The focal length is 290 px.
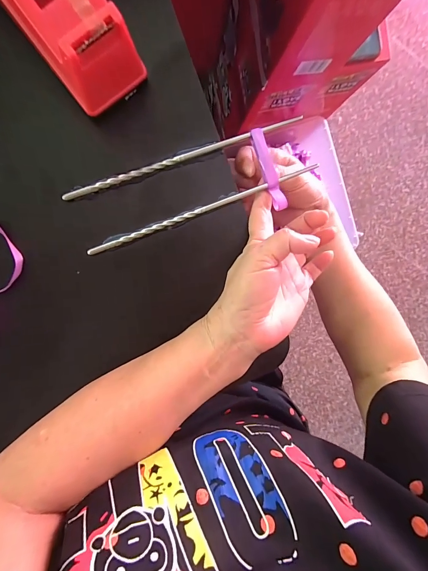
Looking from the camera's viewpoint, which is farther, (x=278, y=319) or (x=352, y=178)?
(x=352, y=178)

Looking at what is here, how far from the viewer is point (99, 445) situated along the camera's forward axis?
8.53 inches

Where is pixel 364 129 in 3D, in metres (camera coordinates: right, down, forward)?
(0.564, -0.585, 1.095)

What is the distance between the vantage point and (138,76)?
236 millimetres

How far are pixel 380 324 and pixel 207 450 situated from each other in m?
0.235

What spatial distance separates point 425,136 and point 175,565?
147.0 cm

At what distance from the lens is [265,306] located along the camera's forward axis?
0.229 metres

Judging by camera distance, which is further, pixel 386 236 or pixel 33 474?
pixel 386 236

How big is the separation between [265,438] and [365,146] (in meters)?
1.192

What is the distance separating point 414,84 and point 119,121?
137.0cm

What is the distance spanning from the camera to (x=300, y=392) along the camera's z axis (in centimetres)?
113.8

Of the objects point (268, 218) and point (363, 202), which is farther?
point (363, 202)

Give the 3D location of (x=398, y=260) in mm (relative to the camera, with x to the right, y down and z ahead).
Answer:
(726, -99, 1150)

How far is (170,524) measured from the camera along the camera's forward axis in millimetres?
196

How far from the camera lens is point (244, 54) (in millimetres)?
489

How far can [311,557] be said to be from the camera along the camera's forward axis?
0.171 m

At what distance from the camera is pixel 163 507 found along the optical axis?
0.666ft

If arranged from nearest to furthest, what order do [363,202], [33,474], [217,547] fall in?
[217,547] → [33,474] → [363,202]

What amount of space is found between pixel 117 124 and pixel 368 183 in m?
1.105

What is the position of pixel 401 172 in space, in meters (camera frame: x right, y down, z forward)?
(0.723, -0.436, 1.125)

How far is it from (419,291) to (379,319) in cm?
105.5

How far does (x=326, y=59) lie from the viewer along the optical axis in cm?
38.7

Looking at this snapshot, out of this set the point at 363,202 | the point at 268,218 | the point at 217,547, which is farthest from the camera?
the point at 363,202
